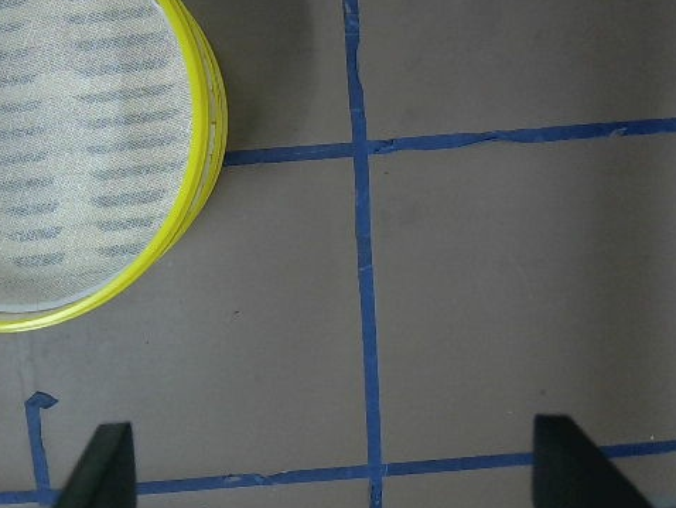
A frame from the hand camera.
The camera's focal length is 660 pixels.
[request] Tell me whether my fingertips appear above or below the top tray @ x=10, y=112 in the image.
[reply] below
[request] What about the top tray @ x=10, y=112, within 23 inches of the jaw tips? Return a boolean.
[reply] true
